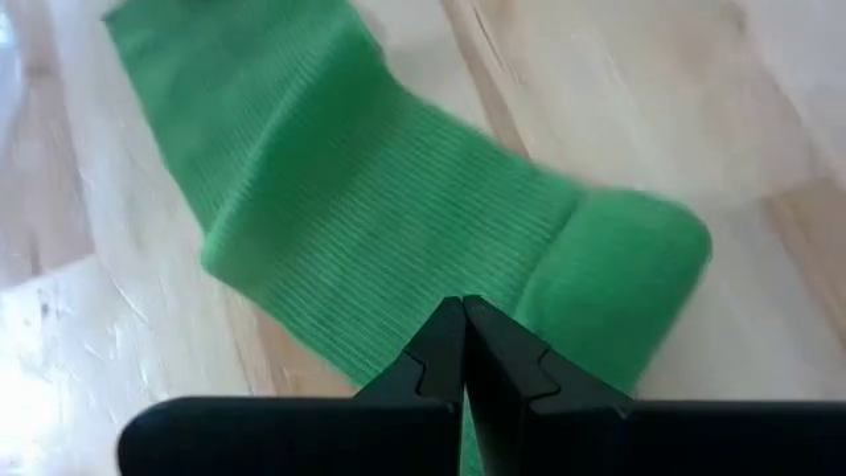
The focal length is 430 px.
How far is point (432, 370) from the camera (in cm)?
6.6
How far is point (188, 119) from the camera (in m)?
0.183
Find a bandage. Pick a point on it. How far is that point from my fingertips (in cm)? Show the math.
Where the fingertips would meet: pixel (465, 317), depth ≈ 11.0 cm
Bandage: pixel (395, 304), depth ≈ 15.2 cm
Ahead = object depth - fingertip depth = 15.2 - 11.0 = 4.2 cm
Right of the fingertips ≈ -2.1 cm
Down from the fingertips ≈ 0.3 cm
Distance = √(ahead² + right² + down²) = √(4.2² + (-2.1)² + 0.3²) = 4.7 cm
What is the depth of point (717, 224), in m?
0.145
